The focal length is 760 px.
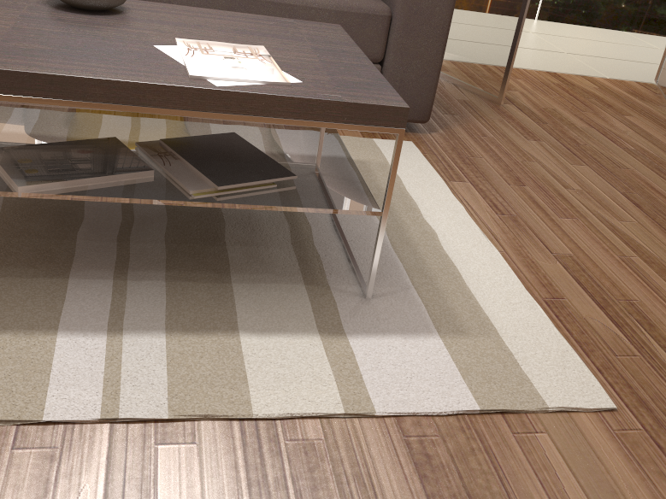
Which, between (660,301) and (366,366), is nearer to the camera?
(366,366)

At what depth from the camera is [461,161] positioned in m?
3.20

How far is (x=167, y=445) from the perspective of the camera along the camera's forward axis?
1501 millimetres

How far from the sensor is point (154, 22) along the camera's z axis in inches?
85.7

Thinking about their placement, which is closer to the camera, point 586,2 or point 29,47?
point 29,47

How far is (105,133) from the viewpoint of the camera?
216 centimetres

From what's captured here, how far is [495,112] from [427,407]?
2571mm

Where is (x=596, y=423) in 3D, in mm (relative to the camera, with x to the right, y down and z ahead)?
(617, 408, 1757)

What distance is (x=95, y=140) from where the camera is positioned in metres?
2.06

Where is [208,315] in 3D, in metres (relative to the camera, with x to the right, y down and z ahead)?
(-0.31, 0.17, 1.90)

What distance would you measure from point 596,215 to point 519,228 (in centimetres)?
42

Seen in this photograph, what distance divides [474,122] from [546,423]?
7.43ft

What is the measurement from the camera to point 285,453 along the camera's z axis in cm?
153

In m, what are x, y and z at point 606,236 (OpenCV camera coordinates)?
(1.00, -0.05, 2.74)

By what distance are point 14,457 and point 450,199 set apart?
181 centimetres

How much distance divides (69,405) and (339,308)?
74 centimetres

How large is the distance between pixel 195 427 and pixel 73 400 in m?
0.26

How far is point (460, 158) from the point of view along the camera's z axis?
3.24 metres

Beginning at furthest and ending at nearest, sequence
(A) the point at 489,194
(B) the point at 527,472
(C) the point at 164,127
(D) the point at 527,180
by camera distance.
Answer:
1. (D) the point at 527,180
2. (A) the point at 489,194
3. (C) the point at 164,127
4. (B) the point at 527,472

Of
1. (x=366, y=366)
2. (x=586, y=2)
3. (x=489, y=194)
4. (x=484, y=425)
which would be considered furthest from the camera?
(x=586, y=2)

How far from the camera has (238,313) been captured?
193cm

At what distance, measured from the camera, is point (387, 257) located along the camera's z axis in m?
2.31

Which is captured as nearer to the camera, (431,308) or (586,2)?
(431,308)
